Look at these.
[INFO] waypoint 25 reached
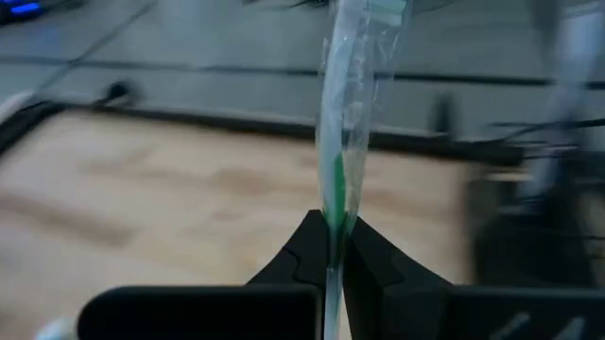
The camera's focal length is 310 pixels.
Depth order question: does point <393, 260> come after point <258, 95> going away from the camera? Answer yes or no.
No.
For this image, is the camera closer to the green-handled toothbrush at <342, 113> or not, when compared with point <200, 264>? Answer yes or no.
Yes.
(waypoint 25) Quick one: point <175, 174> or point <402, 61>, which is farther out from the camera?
point <402, 61>
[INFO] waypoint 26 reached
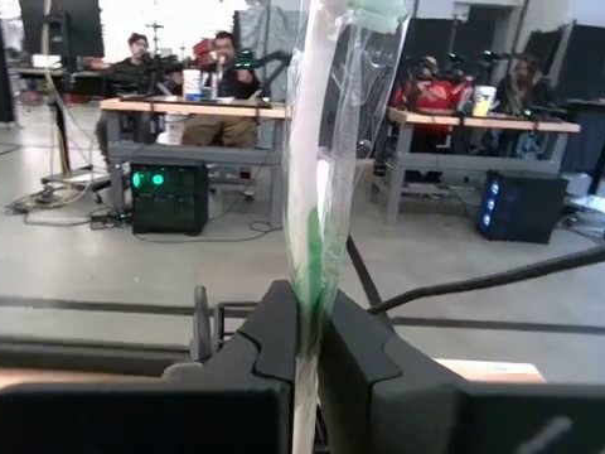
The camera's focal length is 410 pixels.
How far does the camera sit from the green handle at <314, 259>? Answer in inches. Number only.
3.6
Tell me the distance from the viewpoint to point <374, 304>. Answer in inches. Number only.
83.8
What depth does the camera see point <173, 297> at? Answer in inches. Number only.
78.0
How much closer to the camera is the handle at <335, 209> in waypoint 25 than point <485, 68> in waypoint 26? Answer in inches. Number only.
126.6
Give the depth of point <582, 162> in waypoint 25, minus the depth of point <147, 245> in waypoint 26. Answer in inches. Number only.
-84.9
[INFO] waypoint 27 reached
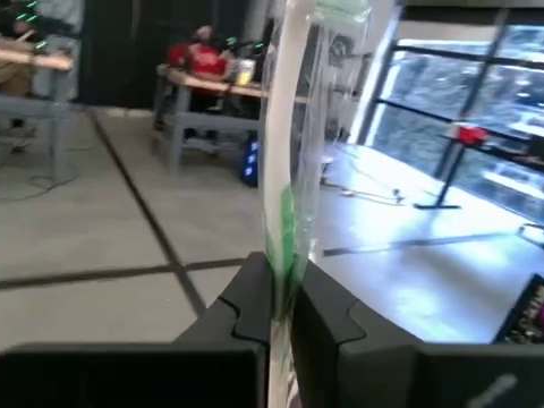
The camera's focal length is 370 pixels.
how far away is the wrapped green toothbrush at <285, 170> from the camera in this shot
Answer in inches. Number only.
3.5
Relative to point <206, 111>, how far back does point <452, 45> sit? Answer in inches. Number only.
61.4
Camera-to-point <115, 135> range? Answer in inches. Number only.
148.1
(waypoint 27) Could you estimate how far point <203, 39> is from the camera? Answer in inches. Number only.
133.4
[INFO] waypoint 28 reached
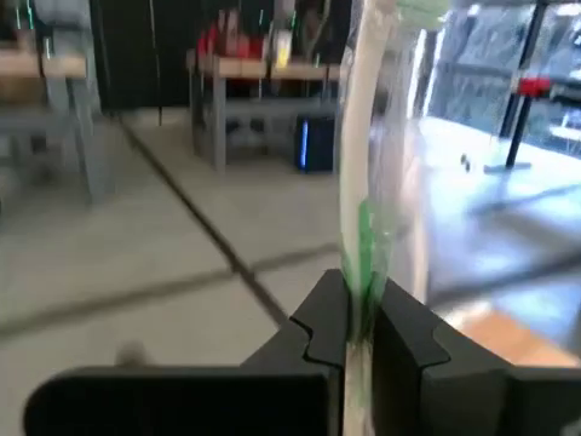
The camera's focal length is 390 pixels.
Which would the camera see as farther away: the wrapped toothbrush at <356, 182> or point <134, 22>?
point <134, 22>
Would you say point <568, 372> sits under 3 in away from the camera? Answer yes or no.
Yes.
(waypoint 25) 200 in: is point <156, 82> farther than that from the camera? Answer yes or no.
No.
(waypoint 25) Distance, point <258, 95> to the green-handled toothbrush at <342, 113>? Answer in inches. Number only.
78.1
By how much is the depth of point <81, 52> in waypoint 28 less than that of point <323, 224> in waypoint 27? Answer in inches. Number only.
21.6
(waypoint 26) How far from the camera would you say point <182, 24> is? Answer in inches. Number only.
146.3
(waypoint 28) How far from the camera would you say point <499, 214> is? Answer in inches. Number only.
110.7
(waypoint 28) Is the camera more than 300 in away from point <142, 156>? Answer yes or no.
No.
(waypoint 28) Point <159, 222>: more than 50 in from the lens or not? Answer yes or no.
Yes.
